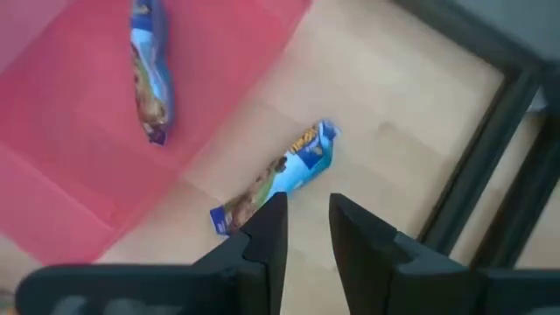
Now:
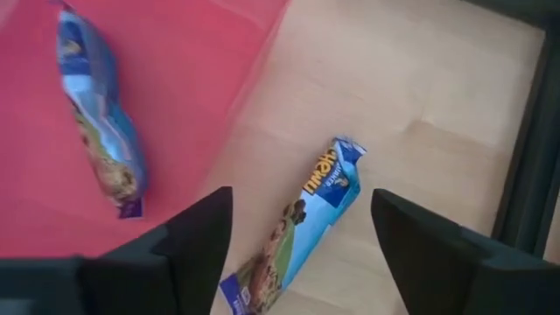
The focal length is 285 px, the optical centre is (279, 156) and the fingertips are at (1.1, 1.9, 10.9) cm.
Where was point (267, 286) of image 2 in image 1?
[246, 212]
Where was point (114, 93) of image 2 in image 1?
[163, 50]
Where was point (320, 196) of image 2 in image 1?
[299, 157]
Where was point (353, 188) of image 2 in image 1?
[326, 159]
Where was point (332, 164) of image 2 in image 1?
[314, 136]
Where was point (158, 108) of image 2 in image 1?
[193, 69]
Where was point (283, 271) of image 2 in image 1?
[260, 203]
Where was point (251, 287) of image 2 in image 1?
[234, 213]
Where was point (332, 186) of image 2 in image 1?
[309, 152]
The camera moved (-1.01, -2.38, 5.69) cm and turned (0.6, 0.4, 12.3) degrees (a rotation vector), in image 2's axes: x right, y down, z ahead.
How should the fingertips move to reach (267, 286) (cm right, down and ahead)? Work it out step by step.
In image 1: (246, 212)
Lens distortion: small
Corrected for the turn = (246, 212) rotated by (-0.6, -0.4, -12.3) degrees = (257, 221)
Shift in y = 221 - 286 = -65 px
Pixels from centre = 221 - 156 = 65 px
Depth = (focal length * move down - pixels from centre * move ahead) / shift = (285 * (-2.38) - 65 * 5.69) / (-65) = (-678.3 - 369.85) / (-65) = -1048.15 / (-65) = 16.1 cm
Right of the camera = (x - centre x) * depth / focal length = (267 - 279) * 16.1 / 285 = -0.7 cm
Down from the camera = (y - centre y) * depth / focal length = (286 - 156) * 16.1 / 285 = 7.3 cm
Offset = (right, down, depth) - fingertips = (-0.7, 7.3, 16.1) - (1.1, 1.9, 10.9) = (-1.8, 5.4, 5.2) cm
Is that point where the fingertips would close? no
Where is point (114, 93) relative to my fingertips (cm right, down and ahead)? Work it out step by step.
In image 1: (163, 50)
Lens distortion: small
Corrected for the turn = (163, 50) rotated by (-0.6, -0.4, -12.3) degrees = (141, 80)
Shift in x = 141 - 114 = 27 px
Pixels from centre = 141 - 279 = -138 px
Depth = (focal length * move right - pixels from centre * move ahead) / shift = (285 * (-1.01) - (-138) * 5.69) / 27 = (-287.85 - (-785.22)) / 27 = 497.37 / 27 = 18.4 cm
Right of the camera = (x - centre x) * depth / focal length = (114 - 279) * 18.4 / 285 = -10.7 cm
Down from the camera = (y - centre y) * depth / focal length = (93 - 156) * 18.4 / 285 = -4.1 cm
Offset = (right, down, depth) - fingertips = (-10.7, -4.1, 18.4) - (1.1, 1.9, 10.9) = (-11.8, -6.0, 7.5) cm
Is that point where the fingertips would close? no
